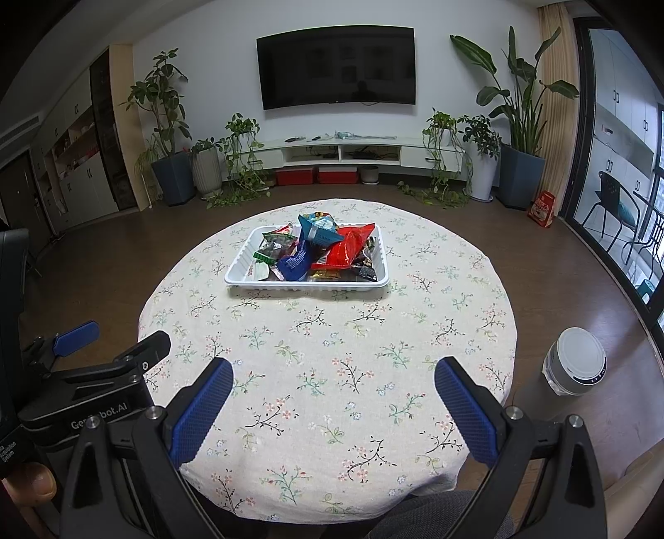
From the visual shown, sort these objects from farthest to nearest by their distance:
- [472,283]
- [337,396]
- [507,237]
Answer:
[507,237] → [472,283] → [337,396]

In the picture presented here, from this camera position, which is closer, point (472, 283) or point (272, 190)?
point (472, 283)

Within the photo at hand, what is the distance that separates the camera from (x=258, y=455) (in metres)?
0.22

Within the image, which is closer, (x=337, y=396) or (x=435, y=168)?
(x=337, y=396)

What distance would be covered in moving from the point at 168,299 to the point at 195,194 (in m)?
2.58

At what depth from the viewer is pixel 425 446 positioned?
223mm

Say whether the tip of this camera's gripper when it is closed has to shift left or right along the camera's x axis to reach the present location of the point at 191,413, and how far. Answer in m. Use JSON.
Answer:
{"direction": "left", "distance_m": 0.049}

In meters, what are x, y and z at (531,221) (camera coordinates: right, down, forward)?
(1.734, -0.573, 1.651)

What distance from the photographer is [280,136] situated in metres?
2.10

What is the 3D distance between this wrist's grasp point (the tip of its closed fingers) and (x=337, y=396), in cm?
17.9

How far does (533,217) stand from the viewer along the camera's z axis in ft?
5.45

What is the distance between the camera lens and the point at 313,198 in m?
1.97

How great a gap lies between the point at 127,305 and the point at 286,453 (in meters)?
1.57

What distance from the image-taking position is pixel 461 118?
1.62 meters

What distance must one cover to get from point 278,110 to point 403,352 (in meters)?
2.46

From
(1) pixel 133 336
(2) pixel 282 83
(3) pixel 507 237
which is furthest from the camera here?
(2) pixel 282 83

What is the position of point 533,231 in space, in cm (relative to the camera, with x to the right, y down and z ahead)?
(162.7, -45.4, 153.2)

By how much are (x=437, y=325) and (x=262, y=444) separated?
0.29 meters

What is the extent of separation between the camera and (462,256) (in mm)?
478

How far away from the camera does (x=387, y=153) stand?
6.539ft

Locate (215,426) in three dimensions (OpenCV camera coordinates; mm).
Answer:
(-136, 162, 240)

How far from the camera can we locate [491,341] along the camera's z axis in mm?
320

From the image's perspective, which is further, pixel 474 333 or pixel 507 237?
pixel 507 237

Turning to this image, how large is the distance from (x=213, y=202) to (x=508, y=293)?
8.072 feet

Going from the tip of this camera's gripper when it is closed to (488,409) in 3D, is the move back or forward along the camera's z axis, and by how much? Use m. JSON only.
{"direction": "back", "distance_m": 0.062}

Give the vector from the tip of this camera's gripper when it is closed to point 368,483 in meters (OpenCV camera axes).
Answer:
(0.036, 0.162, 0.068)

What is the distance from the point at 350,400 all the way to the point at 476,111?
2545 millimetres
